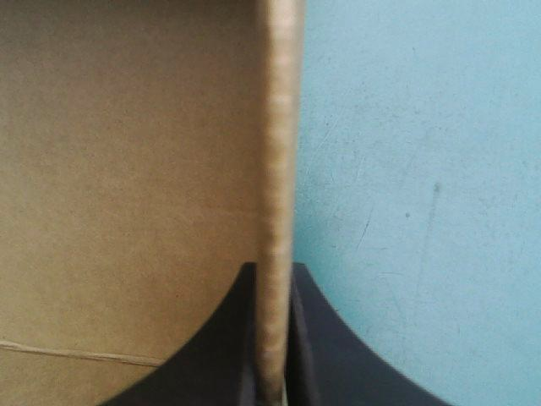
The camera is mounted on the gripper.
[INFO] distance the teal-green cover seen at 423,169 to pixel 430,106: 6.4 cm.
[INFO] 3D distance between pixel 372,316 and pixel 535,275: 14.3 cm.
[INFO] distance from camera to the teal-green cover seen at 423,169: 39.4 cm.
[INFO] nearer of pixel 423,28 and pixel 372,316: Pixel 372,316.
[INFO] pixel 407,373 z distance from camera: 35.3 cm.
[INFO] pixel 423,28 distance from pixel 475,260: 23.4 cm.
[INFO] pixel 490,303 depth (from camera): 35.9 cm.
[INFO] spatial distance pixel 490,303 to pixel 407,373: 9.3 cm.
